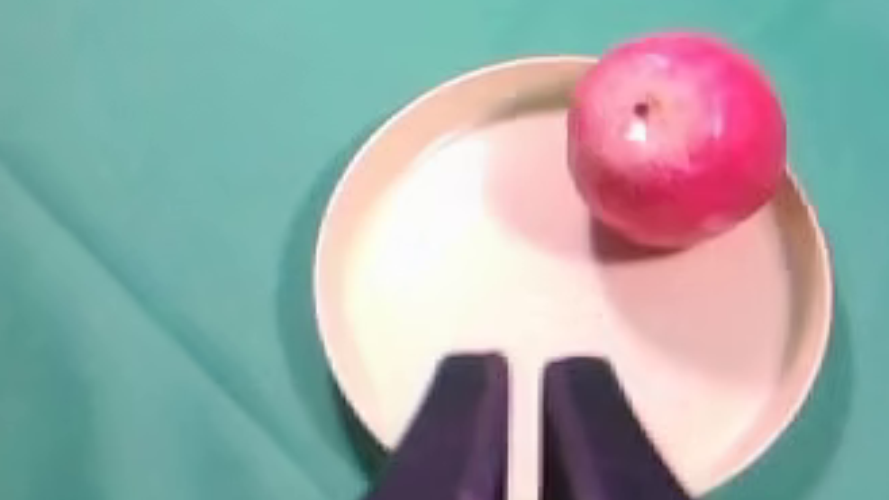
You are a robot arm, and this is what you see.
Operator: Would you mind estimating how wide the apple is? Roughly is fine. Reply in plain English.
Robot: 72 millimetres wide.
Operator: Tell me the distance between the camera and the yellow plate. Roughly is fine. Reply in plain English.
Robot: Looks like 472 millimetres.
